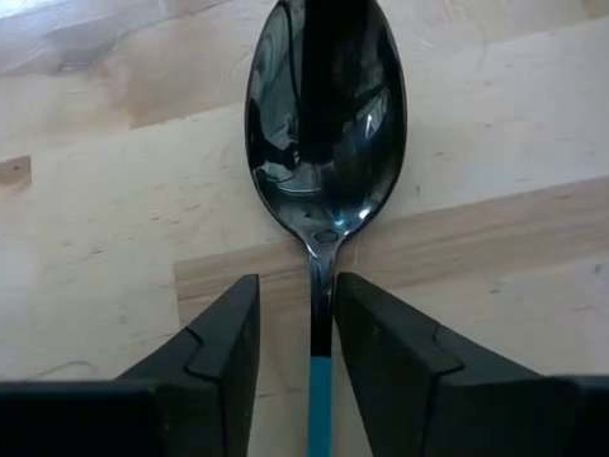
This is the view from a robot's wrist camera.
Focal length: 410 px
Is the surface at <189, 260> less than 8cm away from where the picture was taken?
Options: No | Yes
No

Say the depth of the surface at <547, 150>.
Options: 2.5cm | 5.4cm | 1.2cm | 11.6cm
11.6cm

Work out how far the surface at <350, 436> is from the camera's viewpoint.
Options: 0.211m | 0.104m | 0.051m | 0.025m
0.104m

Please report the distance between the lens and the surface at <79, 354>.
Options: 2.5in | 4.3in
4.3in

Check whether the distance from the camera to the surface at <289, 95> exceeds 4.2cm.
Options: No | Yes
Yes

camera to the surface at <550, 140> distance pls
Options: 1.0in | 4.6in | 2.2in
4.6in

